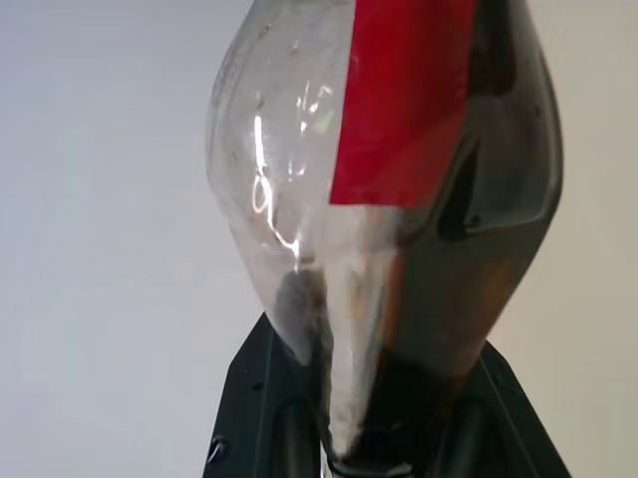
Operator: If I'm looking through this camera, how far away is the bottle near (399, 199)?
Robot: approx. 58 mm
Operator: I need to know if the point at (529, 443) is closer than 20 mm to the camera. Reply YES or NO.
Robot: NO
Operator: How much distance lies between the point at (387, 438) and the point at (529, 443), point to point?
Robot: approx. 22 mm
Operator: Tell me how far into the scene the point at (237, 455) sits, measured from the camera.
Robot: approx. 55 mm
Operator: What's the camera's distance to the point at (489, 393)?
Robot: approx. 67 mm
Operator: What's the distance from my viewpoint to the point at (522, 407)?
Robot: approx. 64 mm
Operator: In this photo, does the point at (390, 150) lie less than 23 mm from the point the shot was taken from? Reply YES or NO.
Robot: NO
